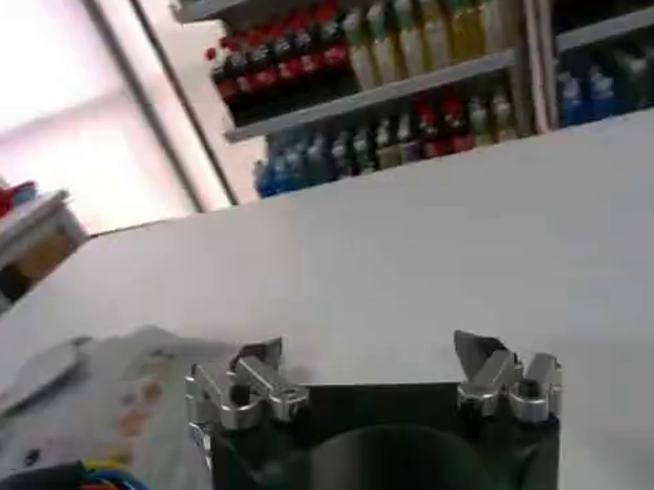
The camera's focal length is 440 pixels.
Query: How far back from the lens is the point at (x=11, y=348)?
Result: The camera is 55.4 cm from the point at (x=11, y=348).
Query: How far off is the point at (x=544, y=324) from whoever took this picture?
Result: That's 29.4 cm.
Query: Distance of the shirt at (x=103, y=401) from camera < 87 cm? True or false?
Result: true
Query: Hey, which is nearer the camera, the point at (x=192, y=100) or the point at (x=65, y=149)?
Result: It looks like the point at (x=192, y=100) is nearer.
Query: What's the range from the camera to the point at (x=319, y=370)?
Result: It's 33.7 cm away.
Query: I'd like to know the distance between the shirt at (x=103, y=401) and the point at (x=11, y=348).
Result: I'd say 24.3 cm.
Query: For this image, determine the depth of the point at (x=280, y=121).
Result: Its depth is about 136.4 cm.
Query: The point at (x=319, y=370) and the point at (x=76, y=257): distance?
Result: Around 57.6 cm.
